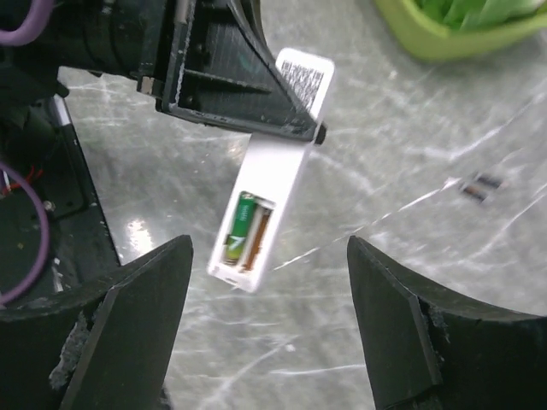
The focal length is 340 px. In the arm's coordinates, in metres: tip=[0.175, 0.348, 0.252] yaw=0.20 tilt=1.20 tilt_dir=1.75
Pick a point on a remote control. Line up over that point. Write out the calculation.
Remote control: pixel (278, 184)
Spot straight below the gripper: (266, 264)
Error right in the image ≈ 0.006 m
Error up in the image ≈ 0.045 m
Image right, in the arm's axes = (cos(yaw), sin(yaw)) = (cos(0.20), sin(0.20)) = (0.980, 0.199)
Image up, in the arm's axes = (-sin(yaw), cos(yaw)) = (-0.199, 0.980)
Move = error right * image right + error up * image up = 0.006 * (0.980, 0.199) + 0.045 * (-0.199, 0.980) = (-0.003, 0.045) m
Target = tip + move = (0.175, 0.348) + (-0.003, 0.045) = (0.172, 0.393) m
Distance to move = sqrt((-0.003)^2 + 0.045^2) = 0.045 m
Lined up before moving (within 0.02 m)? 0.045 >= 0.02, so no
